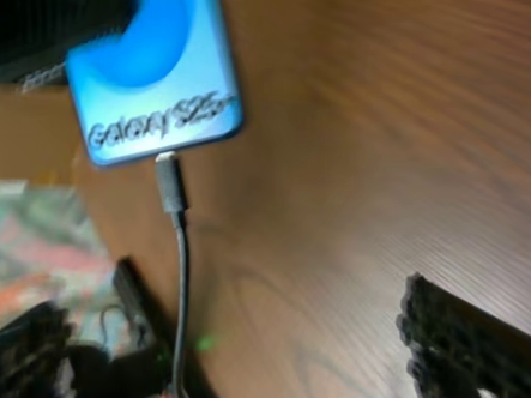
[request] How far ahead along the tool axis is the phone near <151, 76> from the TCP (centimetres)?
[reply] 8.5
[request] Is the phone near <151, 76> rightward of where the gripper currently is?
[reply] No.
